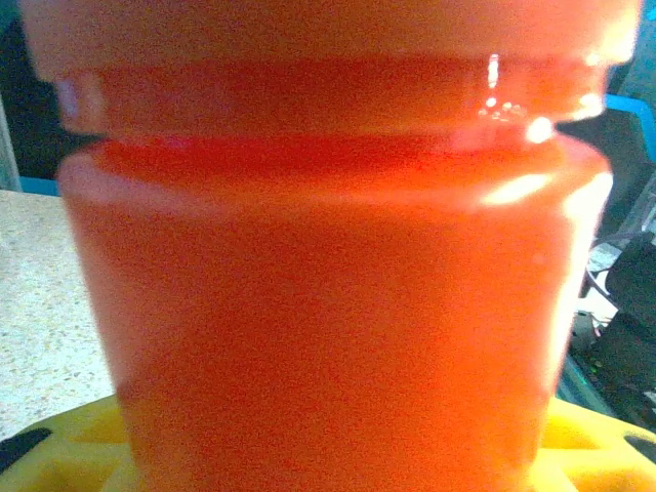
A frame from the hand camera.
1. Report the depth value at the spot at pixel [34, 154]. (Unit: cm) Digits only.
57.6
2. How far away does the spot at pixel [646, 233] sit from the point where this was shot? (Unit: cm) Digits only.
36.6
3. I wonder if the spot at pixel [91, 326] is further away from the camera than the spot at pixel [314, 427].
Yes
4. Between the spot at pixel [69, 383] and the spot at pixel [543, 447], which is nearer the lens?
spot at pixel [543, 447]
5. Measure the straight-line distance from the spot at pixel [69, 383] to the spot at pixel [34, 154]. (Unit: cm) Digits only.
42.8
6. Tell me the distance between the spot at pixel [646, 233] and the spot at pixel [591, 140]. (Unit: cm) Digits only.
31.2
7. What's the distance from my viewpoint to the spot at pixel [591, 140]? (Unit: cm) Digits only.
61.3
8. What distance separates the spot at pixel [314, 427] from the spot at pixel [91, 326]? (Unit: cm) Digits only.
37.8
